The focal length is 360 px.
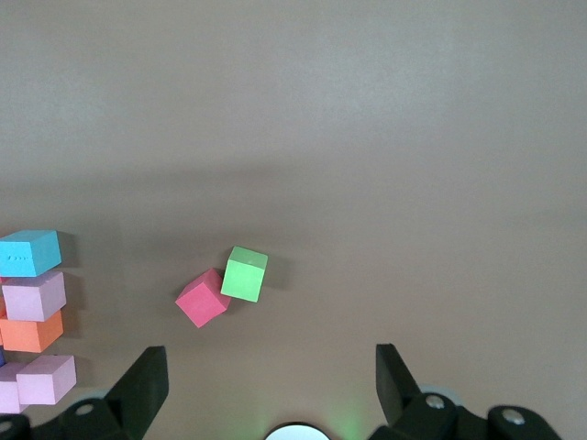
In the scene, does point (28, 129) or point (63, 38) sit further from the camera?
point (28, 129)

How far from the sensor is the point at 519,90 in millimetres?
525

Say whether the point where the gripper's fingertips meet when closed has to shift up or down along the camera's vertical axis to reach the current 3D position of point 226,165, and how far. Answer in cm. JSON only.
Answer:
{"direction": "up", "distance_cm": 14.9}

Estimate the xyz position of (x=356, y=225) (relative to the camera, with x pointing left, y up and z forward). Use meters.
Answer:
(-0.100, -0.006, 0.586)

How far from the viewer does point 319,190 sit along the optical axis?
571 millimetres

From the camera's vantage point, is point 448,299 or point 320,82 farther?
point 448,299

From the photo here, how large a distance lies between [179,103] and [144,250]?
0.253m

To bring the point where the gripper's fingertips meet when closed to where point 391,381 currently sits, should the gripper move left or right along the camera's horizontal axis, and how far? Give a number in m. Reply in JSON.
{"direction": "right", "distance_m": 0.044}

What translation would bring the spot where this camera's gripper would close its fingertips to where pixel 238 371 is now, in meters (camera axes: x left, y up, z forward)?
(0.096, -0.223, 0.500)

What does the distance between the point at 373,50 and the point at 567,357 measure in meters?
0.642

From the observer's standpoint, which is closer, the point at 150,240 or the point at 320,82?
the point at 320,82

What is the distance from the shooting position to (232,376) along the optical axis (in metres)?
0.667

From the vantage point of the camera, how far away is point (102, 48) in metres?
0.522

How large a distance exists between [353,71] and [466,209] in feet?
0.930

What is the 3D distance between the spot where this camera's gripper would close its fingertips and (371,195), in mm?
441

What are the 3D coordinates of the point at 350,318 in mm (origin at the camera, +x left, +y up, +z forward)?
(-98, -173, 631)

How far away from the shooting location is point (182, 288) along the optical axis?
62.1 centimetres

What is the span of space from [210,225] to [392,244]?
0.304 m

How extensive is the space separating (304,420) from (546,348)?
0.469 metres

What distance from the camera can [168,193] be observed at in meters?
0.578

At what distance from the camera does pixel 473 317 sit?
24.64 inches

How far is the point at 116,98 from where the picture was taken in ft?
1.772

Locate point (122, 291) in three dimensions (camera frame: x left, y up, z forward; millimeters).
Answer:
(307, -123, 625)

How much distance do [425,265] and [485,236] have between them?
109 millimetres

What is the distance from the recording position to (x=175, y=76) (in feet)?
1.741
